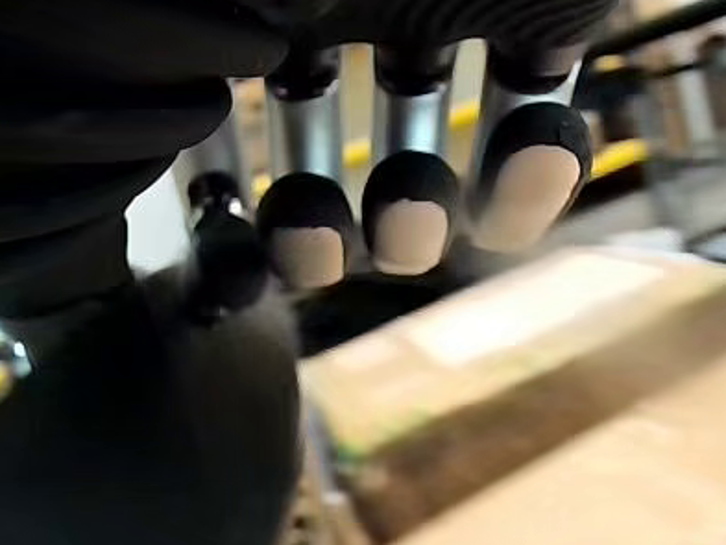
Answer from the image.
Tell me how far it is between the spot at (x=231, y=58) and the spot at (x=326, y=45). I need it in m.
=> 0.035m.
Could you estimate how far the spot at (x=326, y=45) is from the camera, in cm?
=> 9.5cm.
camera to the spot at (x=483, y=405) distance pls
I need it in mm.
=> 219mm.
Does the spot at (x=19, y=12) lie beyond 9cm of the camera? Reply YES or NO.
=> NO.
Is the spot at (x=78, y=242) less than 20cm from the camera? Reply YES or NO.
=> YES.
